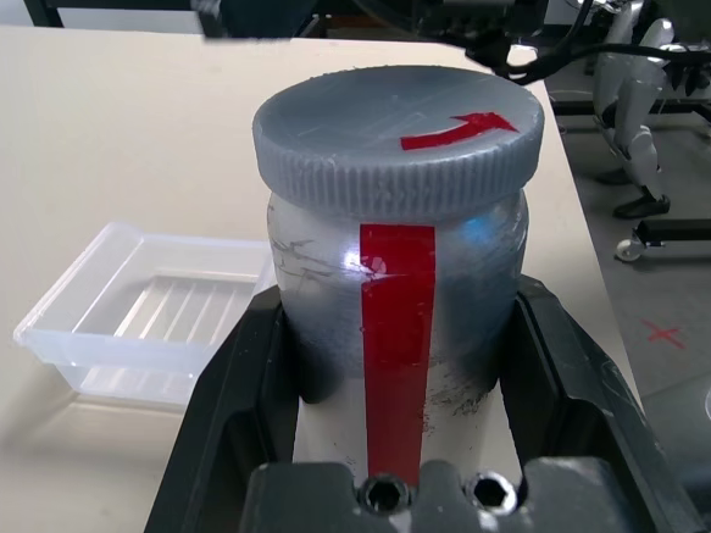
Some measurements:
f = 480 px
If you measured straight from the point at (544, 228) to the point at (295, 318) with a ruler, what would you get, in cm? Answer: 29.3 centimetres.
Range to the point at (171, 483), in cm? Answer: 7.6 centimetres.
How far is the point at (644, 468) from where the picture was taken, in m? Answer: 0.073 metres.
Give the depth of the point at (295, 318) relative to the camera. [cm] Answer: 10.7 centimetres.
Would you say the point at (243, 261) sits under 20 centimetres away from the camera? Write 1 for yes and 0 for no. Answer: 0
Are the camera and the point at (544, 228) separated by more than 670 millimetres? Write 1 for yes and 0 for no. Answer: 0
